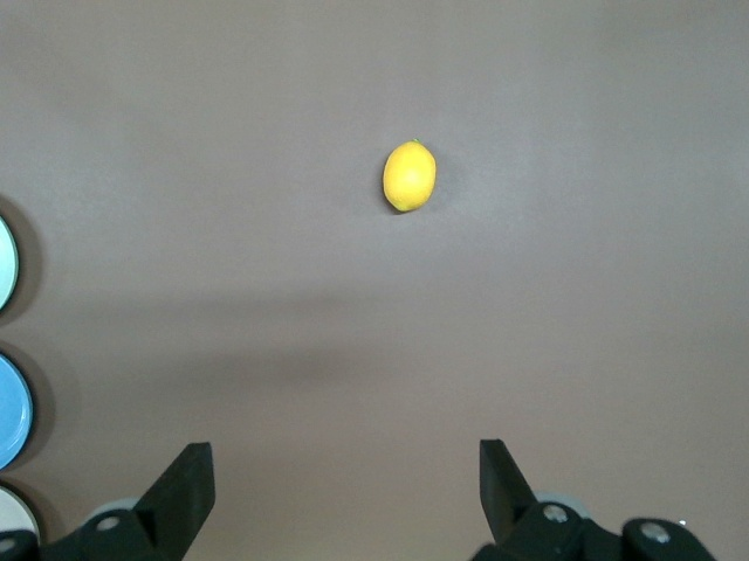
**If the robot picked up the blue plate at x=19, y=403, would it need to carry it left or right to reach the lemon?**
right

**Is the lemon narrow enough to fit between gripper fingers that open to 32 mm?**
nope

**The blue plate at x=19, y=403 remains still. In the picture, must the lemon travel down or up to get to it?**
down

